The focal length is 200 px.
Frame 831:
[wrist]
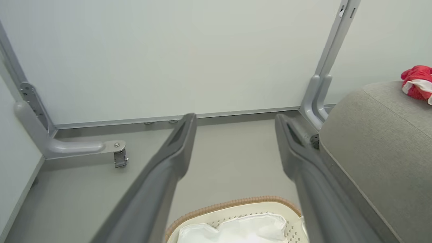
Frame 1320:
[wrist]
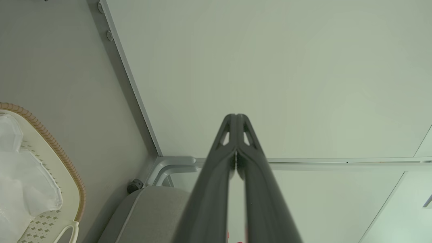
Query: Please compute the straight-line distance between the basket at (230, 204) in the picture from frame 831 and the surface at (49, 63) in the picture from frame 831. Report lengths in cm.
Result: roughly 61.4 cm
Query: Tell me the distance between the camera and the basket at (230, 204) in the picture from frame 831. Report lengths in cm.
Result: roughly 43.5 cm
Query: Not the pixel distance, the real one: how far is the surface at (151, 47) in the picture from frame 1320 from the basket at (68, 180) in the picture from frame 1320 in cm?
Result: roughly 44.9 cm
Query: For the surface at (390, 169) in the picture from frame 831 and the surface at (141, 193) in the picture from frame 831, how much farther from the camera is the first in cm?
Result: roughly 35.8 cm
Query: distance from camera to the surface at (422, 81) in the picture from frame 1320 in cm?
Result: roughly 55.4 cm
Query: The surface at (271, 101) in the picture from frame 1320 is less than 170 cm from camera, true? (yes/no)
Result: yes
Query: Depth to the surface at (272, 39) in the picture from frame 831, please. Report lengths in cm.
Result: roughly 64.1 cm
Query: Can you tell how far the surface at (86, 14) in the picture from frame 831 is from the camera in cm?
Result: roughly 49.4 cm
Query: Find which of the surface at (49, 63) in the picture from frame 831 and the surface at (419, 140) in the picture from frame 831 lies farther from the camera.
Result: the surface at (49, 63) in the picture from frame 831
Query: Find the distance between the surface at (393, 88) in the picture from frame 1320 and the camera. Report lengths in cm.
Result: roughly 58.6 cm
